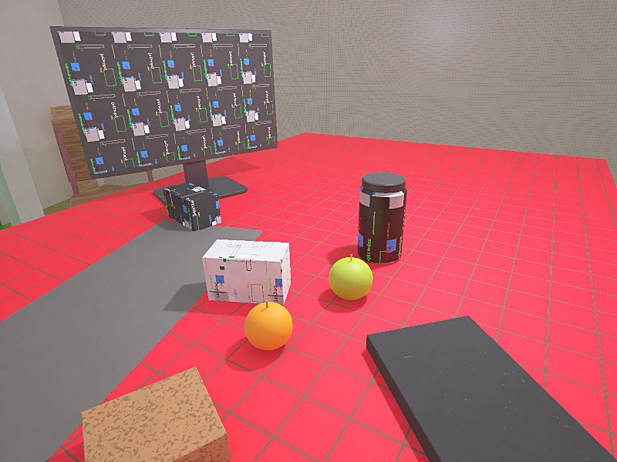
In the comparison between the monitor near <169, 98> and the box near <247, 271>, the closer to the camera is the box.
The camera's distance to the spot at pixel <614, 184> comes out to 103.2 centimetres.
The distance between the lens and the spot at pixel <138, 438> is 33.2 centimetres.
